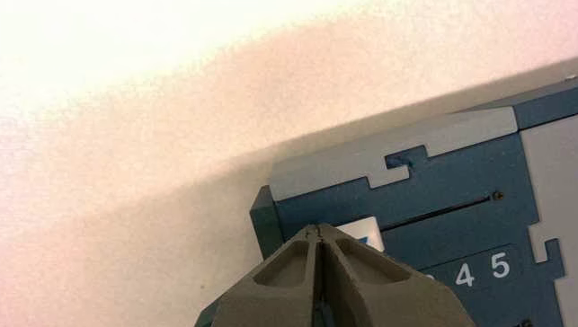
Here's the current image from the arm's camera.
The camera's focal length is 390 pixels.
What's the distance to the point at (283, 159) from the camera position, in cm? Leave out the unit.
23.5
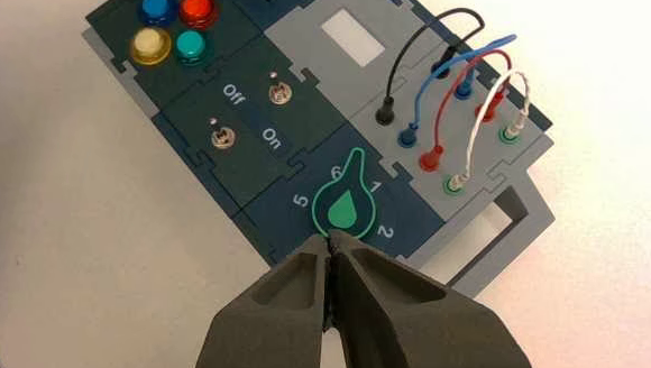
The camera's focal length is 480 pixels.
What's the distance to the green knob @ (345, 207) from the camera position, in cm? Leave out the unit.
31.2
